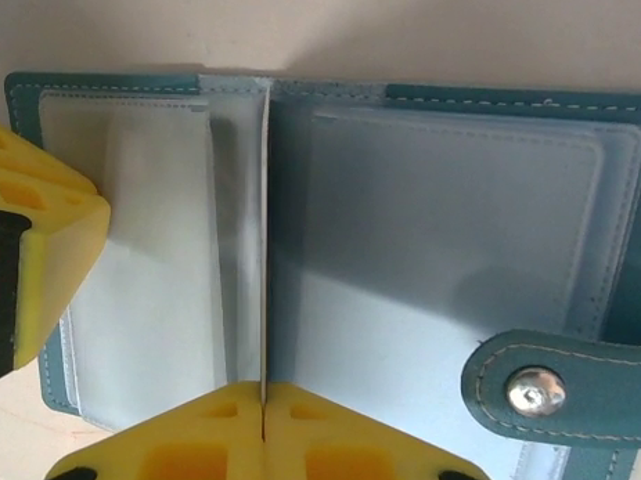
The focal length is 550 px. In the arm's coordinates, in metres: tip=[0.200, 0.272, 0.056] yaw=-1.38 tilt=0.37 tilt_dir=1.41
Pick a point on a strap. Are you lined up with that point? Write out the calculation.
Strap: pixel (632, 394)
Where the gripper would land: (324, 304)
Gap right in the picture ≈ 0.060 m
Gap up in the picture ≈ 0.001 m
Picture right, in the arm's axes = (cos(yaw), sin(yaw)) = (cos(-1.38), sin(-1.38)) = (0.190, -0.982)
Picture up, in the arm's axes = (-sin(yaw), cos(yaw)) = (0.982, 0.190)
Move = gap right × picture right + gap up × picture up = 0.060 × (0.190, -0.982) + 0.001 × (0.982, 0.190) = (0.012, -0.059) m
Goal = tip + move = (0.200, 0.272) + (0.012, -0.059) = (0.212, 0.213) m
Length of the move = √(0.012² + (-0.059)²) = 0.060 m
Lined up (within 0.02 m)? 0.060 ≥ 0.02, so no
